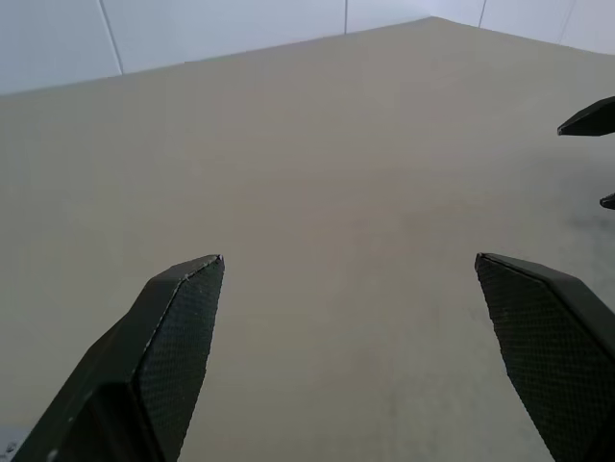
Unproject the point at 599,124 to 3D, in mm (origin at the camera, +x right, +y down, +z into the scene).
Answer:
(201, -74, 256)

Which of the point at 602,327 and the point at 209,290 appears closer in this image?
the point at 602,327

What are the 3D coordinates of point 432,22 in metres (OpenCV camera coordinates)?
(0.260, -0.434, 0.773)

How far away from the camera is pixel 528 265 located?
85 mm

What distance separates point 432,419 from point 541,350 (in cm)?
10.2

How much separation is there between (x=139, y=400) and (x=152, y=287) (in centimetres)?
2.2

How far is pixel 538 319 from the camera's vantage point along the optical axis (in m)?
0.075

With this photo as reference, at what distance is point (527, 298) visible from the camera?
7.9cm

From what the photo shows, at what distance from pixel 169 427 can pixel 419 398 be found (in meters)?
0.130

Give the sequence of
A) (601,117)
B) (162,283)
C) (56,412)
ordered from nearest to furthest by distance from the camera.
(56,412) → (162,283) → (601,117)

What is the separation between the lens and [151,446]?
6.2 centimetres

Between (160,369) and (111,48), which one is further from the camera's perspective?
(111,48)

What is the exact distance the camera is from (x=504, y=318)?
3.54 inches

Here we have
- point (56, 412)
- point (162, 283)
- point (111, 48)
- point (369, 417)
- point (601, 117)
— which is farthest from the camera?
point (111, 48)

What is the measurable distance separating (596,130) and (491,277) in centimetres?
23.9

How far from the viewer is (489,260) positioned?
0.096 m

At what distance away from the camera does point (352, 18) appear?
2.324 feet

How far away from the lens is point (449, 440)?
0.151 meters

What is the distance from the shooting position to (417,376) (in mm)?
175

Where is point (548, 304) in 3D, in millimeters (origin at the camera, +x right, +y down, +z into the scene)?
(46, 14, 72)

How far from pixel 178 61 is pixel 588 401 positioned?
2.159 feet

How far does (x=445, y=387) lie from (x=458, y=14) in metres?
0.880
